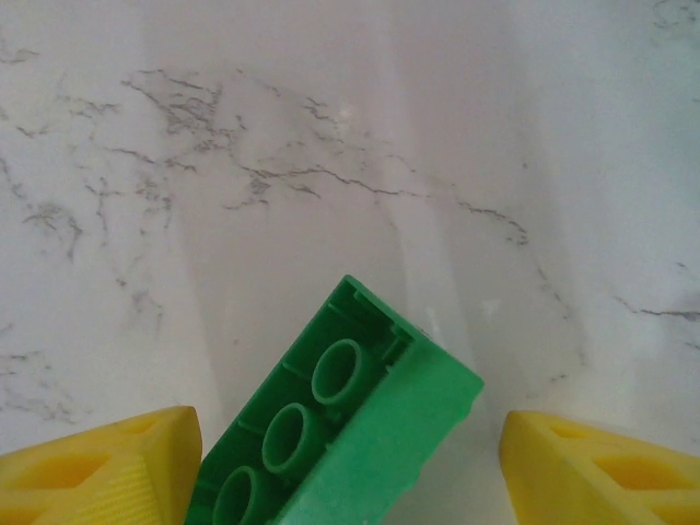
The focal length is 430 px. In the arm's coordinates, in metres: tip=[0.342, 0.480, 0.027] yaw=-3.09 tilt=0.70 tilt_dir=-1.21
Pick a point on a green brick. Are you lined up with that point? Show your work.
Green brick: at (356, 383)
Spot straight below the gripper: (352, 432)
Gap right in the image ~ 0.005 m
Gap up in the image ~ 0.011 m
Image right, in the arm's axes = (cos(yaw), sin(yaw)) = (cos(-3.09), sin(-3.09)) = (-0.999, -0.052)
Image up, in the arm's axes = (-sin(yaw), cos(yaw)) = (0.052, -0.999)
Move = gap right * image right + gap up * image up = 0.005 * (-0.999, -0.052) + 0.011 * (0.052, -0.999) = (-0.004, -0.011) m
Goal = tip + move = (0.342, 0.480) + (-0.004, -0.011) = (0.338, 0.469) m
Distance to move = sqrt((-0.004)**2 + (-0.011)**2) = 0.012 m
Lined up (within 0.02 m)? 0.012 < 0.02, so yes
